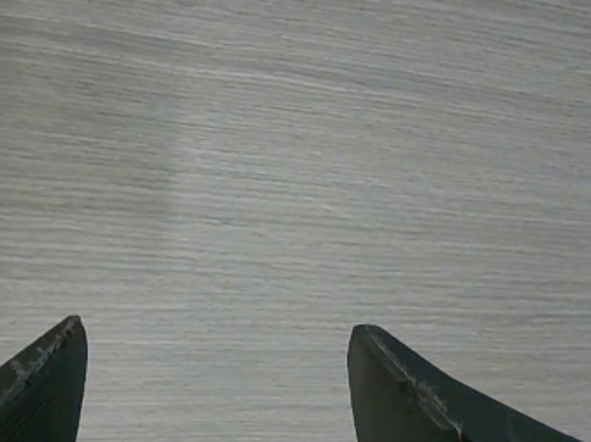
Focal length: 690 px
> How far does the surface at (418, 267) lie from the point of view of this shot, in cm?
Approximately 33.5cm.
> How far does the surface at (291, 348) lie from the point of view of this shot, in cm?
Approximately 32.0cm.
> How far does the surface at (174, 146) lie from the point of view of this shot, in cm?
Approximately 28.1cm.
> How far does the surface at (505, 53) lie from the point of view of this shot, in cm?
Approximately 32.7cm.
> How far does the surface at (35, 335) lie from the point of view of this shot, in cm?
Approximately 27.7cm.
> How far does the surface at (9, 379) lie from the point of view of this shot, in cm?
Approximately 10.3cm.
> Please report the distance between the lens and the surface at (416, 207). Measure in cm.
That's 32.7cm.
